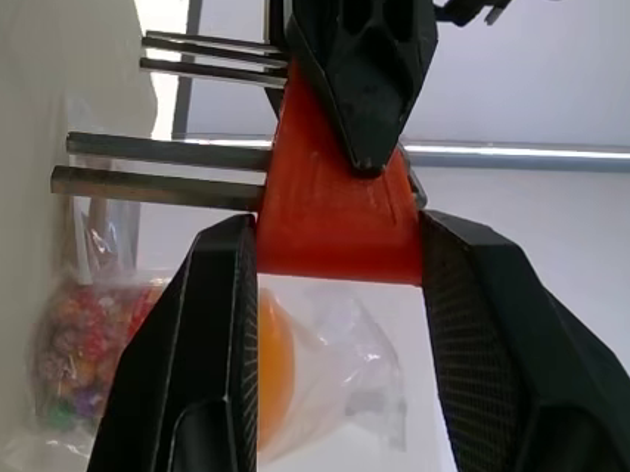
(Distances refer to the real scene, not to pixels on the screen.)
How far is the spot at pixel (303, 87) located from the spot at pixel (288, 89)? Around 0.003 m
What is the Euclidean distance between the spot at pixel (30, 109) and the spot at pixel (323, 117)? Around 0.341 m
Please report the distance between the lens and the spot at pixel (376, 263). Around 0.097 m
